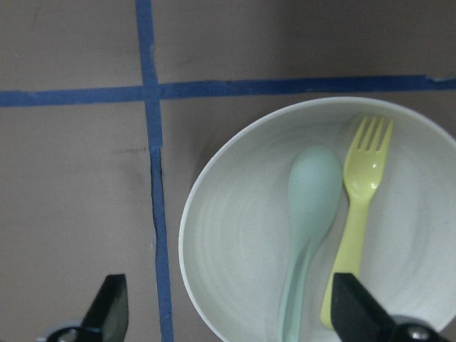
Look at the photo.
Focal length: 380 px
Q1. Would you say the claw sits to the left of the fork at pixel x=364, y=164?
A1. yes

Q2. To get the plate at pixel x=234, y=232 over to the fork at pixel x=364, y=164, would it have to go right or left in the image?
A2. right

Q3. Using the plate at pixel x=234, y=232 as the anchor, which vertical direction in the image is the fork at pixel x=364, y=164? Answer up or down.
A3. up

